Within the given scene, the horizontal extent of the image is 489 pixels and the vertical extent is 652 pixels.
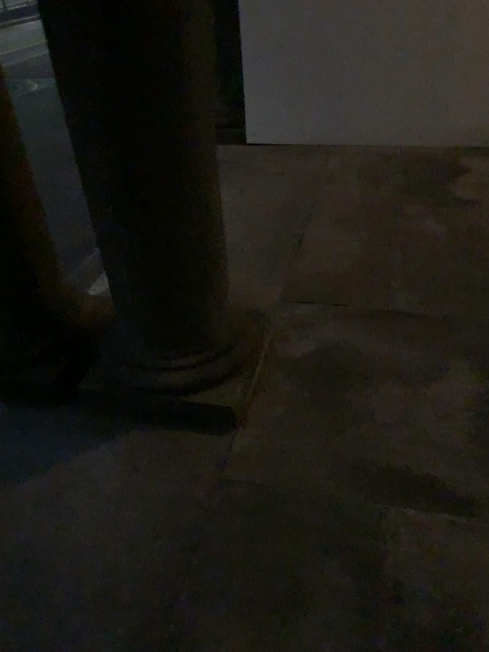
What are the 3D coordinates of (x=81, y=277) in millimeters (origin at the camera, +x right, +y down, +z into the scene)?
(-764, -195, 2547)

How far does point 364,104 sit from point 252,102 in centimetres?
83

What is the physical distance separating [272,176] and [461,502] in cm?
268

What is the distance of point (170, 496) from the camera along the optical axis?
1.61m

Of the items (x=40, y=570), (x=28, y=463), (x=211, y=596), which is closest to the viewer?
(x=211, y=596)

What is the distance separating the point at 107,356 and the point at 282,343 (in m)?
0.69

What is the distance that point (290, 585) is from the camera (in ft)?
4.48

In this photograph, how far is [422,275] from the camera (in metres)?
2.53

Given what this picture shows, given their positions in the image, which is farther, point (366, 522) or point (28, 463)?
point (28, 463)

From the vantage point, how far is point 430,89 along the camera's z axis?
372 cm

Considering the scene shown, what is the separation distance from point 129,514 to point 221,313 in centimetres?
71

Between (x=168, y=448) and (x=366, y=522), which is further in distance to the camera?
(x=168, y=448)

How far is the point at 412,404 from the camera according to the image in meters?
1.85

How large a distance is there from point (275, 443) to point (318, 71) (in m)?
3.03

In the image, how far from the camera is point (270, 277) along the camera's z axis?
261 cm

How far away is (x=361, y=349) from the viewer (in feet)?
6.94

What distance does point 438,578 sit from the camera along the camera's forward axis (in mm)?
1353

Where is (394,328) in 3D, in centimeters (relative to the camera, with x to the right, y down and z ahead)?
(62, 4, 221)

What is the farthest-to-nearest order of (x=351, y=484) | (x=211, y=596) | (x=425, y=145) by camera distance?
(x=425, y=145), (x=351, y=484), (x=211, y=596)

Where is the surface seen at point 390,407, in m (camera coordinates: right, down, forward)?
(0.50, 0.30, 1.85)

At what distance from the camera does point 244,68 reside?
12.9 feet

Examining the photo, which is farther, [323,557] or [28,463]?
[28,463]

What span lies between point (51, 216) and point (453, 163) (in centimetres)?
289
